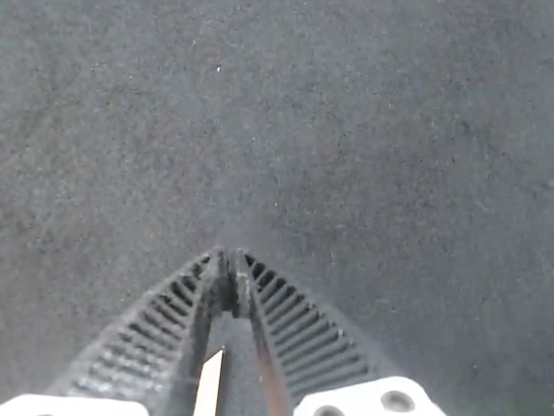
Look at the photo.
Any idea how far point x=416, y=17 is from the point at x=347, y=94? A rough figure will do. Answer in a sentence.
Answer:
Taking depth into account, point x=416, y=17 and the point at x=347, y=94 are 42 mm apart.
From the camera, how far is point x=108, y=144? A rough figure will do. Tell me briefly.
Answer:
In camera coordinates, point x=108, y=144 has a depth of 168 mm.
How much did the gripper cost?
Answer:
The photo can't tell me that.
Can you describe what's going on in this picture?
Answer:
A gripper with dark, ribbed fingers and white parts at its base reaches in from the bottom edge over a plain dark grey surface. A narrow, pale tan piece shows between the fingers near the bottom. The rest of the surface is mostly bare, with a few tiny light specks.
Please report the distance between the lens and point x=471, y=406. A rough figure will do. Answer in a sentence.
Answer:
In this image, the depth of point x=471, y=406 is roughly 161 mm.
Between point x=506, y=328 and point x=547, y=113, what's the distance? A rough figure will do. Tell me briefly.
Answer:
Point x=506, y=328 and point x=547, y=113 are 83 mm apart.
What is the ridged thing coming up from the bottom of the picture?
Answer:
It looks like a pair of dark gripper fingers that meet at a point.
